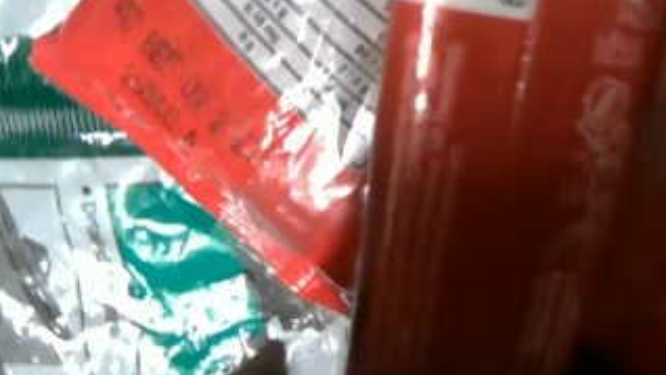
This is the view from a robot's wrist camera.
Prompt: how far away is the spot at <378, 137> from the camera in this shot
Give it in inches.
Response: Close to 2.8 inches.

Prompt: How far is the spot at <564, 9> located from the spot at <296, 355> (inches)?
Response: Straight line: 3.2 inches.

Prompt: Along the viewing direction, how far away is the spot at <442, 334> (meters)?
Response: Roughly 0.075 meters.

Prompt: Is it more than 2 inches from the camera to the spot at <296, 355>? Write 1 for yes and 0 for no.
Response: 1

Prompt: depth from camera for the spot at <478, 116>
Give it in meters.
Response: It's 0.067 meters away.

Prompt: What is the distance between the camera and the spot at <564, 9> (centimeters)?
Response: Estimated at 6.3 centimeters.

